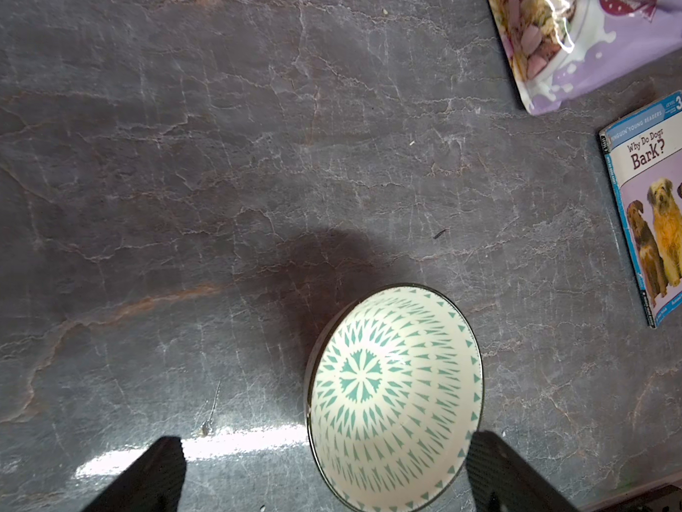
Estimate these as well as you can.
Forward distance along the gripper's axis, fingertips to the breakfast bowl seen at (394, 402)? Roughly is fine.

10cm.

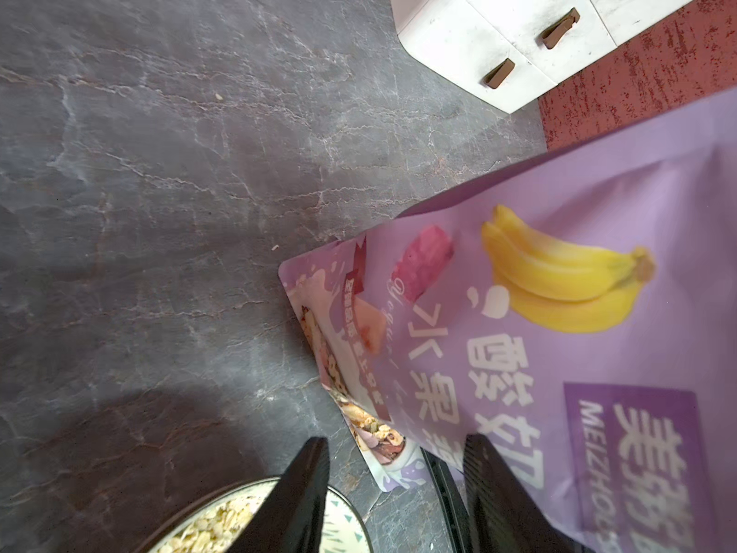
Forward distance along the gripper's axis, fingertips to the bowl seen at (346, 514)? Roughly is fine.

2cm.

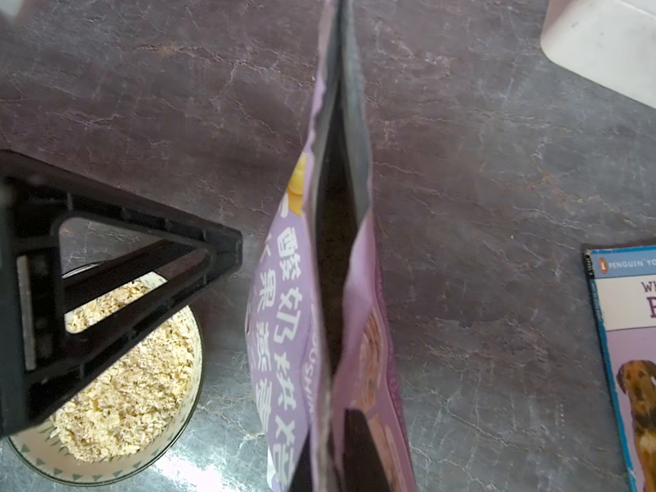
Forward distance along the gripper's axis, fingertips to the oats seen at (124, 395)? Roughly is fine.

9cm.

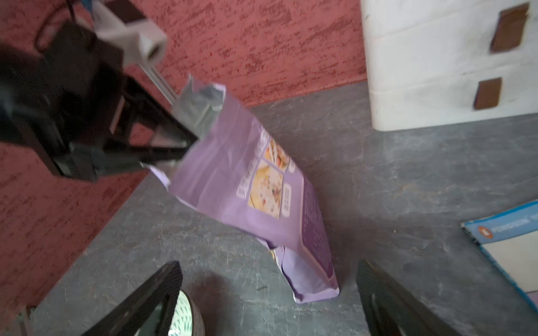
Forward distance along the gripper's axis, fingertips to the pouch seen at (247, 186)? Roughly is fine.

6cm.

